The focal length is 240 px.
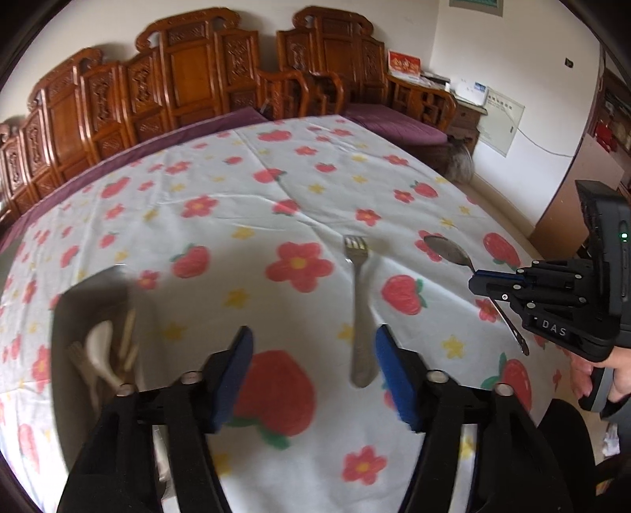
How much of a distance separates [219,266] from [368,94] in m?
1.47

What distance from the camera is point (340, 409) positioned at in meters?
0.17

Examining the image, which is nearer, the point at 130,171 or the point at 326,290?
the point at 326,290

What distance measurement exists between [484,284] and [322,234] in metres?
0.19

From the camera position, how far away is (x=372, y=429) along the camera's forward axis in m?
0.16

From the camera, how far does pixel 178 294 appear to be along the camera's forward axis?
22.5cm

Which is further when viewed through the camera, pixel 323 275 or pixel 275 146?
pixel 275 146

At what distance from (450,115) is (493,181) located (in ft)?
2.36

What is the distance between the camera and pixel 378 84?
1.15 meters

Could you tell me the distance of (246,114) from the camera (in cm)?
91.5

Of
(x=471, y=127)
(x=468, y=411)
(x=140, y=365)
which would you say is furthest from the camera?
(x=471, y=127)

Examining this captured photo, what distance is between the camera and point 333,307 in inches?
8.97

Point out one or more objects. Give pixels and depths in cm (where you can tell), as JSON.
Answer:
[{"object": "white spoon", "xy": [101, 347]}, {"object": "metal fork", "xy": [360, 312], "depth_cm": 22.5}, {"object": "metal tray", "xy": [93, 292]}]

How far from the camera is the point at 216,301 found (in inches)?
8.80

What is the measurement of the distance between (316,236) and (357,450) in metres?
0.23

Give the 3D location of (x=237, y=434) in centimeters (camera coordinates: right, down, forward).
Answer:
(-6.1, 12.9, 14.9)

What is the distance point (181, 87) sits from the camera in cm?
76.0

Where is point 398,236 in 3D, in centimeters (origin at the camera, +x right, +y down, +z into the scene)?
(10.7, -4.1, 29.7)
